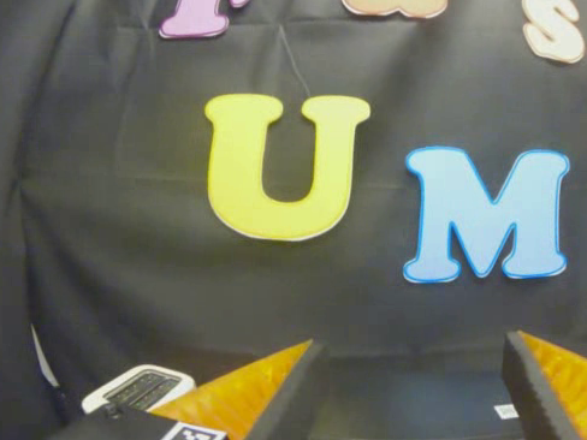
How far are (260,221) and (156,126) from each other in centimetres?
29.0

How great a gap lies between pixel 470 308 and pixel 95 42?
998 millimetres

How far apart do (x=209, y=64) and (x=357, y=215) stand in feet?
1.394

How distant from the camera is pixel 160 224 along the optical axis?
0.709 metres

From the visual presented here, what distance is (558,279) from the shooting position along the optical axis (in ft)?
1.966

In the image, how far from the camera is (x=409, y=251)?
63.8cm

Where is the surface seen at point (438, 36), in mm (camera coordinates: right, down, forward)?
(249, -382, 593)

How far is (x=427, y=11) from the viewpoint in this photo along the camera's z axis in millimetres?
603

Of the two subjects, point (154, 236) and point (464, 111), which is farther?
point (154, 236)

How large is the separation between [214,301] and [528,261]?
22.91 inches

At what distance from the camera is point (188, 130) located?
68.7cm

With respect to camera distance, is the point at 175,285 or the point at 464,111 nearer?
the point at 464,111

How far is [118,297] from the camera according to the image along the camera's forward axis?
0.747 metres

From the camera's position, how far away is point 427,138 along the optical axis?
61.9cm

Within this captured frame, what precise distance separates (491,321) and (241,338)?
46.9 centimetres

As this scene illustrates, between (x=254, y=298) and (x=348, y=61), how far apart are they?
511mm

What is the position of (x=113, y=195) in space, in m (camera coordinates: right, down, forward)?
(-0.369, -0.041, 0.720)

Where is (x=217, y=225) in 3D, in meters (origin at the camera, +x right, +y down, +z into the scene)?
(-0.139, 0.014, 0.689)

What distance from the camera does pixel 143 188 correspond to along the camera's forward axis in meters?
0.709

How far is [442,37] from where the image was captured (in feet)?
1.942
